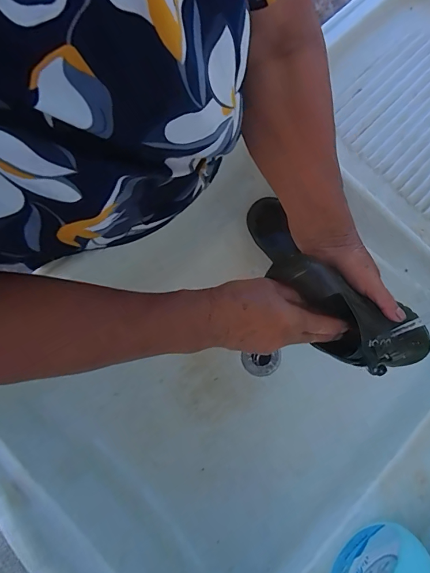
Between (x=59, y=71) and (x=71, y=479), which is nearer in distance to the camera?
(x=59, y=71)

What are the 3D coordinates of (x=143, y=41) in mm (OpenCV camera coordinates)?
(-31, -120, 204)

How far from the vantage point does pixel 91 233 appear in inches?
12.22

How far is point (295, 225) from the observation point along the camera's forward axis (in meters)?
0.391

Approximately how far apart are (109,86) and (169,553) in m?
0.529

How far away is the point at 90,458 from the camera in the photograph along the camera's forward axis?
0.561 meters

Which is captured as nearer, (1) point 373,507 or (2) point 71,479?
(1) point 373,507

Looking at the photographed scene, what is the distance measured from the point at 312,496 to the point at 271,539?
8.5 centimetres

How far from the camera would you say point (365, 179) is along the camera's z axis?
56.3 cm

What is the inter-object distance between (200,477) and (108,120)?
52.7 cm

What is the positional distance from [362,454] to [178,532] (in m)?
0.297

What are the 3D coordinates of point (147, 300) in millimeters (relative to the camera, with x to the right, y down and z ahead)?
(-48, 13, 330)

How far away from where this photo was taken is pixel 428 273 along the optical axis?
1.718 feet

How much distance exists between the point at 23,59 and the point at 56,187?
0.077m

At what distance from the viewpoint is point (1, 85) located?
193 millimetres

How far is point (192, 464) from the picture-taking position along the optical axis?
1.973ft

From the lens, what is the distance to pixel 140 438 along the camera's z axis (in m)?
0.613

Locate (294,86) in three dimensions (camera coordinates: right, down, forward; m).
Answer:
(0.073, -0.172, 0.325)

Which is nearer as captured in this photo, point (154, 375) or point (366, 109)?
point (366, 109)

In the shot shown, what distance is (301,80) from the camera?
32.4 centimetres

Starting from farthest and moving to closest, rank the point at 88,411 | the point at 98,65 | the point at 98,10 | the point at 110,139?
1. the point at 88,411
2. the point at 110,139
3. the point at 98,65
4. the point at 98,10

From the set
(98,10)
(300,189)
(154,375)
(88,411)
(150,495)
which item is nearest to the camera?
(98,10)

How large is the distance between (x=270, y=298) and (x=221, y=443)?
0.374 meters
